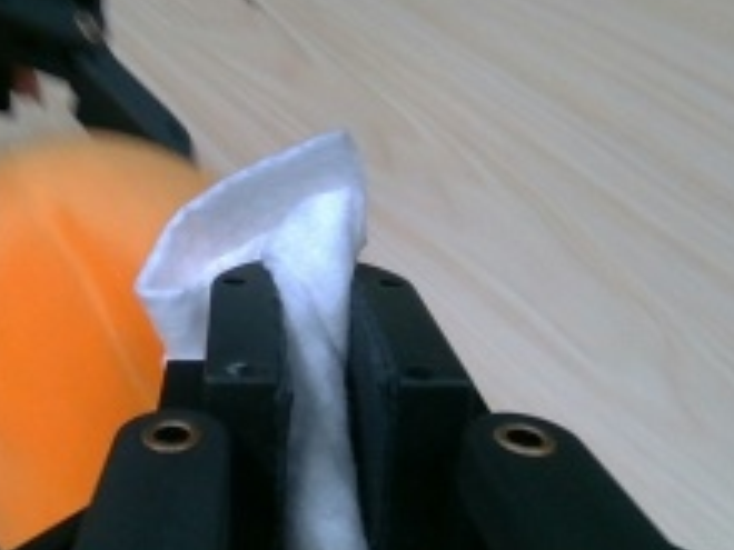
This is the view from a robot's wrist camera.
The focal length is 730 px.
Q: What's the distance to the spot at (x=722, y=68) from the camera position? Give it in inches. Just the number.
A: 13.3
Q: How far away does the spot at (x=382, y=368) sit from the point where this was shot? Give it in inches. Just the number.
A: 3.1
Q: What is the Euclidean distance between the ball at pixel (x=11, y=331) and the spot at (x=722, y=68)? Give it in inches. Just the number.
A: 12.8
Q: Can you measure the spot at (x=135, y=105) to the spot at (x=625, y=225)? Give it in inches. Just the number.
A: 7.3
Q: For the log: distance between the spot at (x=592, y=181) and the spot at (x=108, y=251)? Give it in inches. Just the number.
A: 8.8
